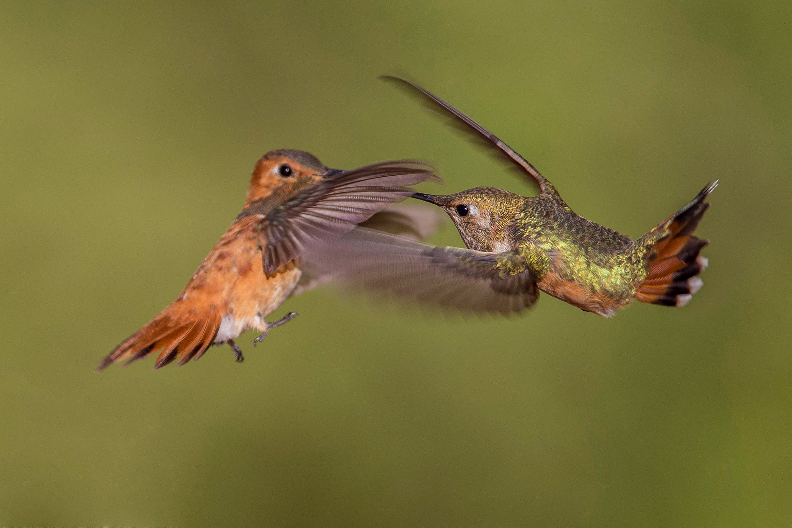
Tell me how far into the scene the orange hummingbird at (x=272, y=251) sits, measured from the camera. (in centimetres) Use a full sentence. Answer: The orange hummingbird at (x=272, y=251) lies at roughly 18.9 cm from the camera.
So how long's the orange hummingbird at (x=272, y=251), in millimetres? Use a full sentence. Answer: At its longest, the orange hummingbird at (x=272, y=251) measures roughly 88 mm.
